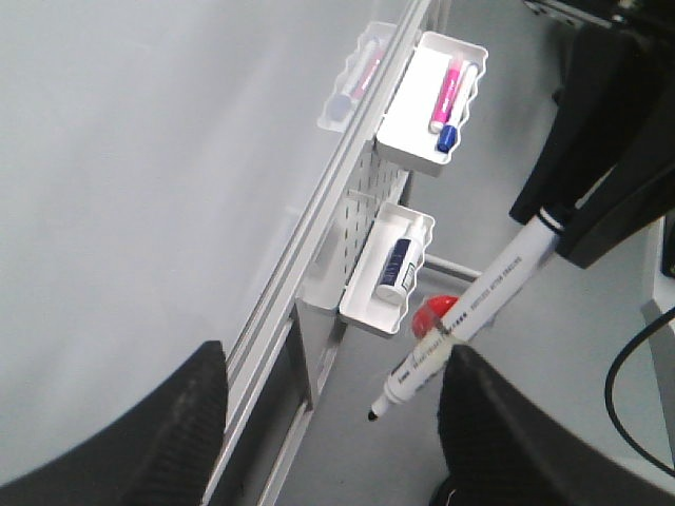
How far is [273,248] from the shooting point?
0.324 meters

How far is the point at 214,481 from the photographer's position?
0.988 ft

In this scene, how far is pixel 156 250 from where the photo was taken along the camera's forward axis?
0.226 meters

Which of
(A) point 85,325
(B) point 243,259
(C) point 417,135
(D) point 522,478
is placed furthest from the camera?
(C) point 417,135

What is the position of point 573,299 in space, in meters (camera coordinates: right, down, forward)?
(0.546, 0.158, 1.217)

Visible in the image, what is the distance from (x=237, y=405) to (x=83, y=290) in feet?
0.561

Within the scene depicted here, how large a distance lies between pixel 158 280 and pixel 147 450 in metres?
0.170

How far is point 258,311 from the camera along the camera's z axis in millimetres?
322

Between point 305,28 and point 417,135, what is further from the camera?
point 417,135

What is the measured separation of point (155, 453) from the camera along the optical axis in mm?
70

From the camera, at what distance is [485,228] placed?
1.265m

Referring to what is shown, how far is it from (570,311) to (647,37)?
115.1cm

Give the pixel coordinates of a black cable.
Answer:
(609, 390)

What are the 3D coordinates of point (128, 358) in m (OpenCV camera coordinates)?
(-0.090, 0.054, 0.225)

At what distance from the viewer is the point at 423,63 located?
633 millimetres

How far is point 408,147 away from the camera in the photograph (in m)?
0.565

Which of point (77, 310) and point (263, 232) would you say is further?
point (263, 232)

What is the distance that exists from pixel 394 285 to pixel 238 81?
1.553 ft
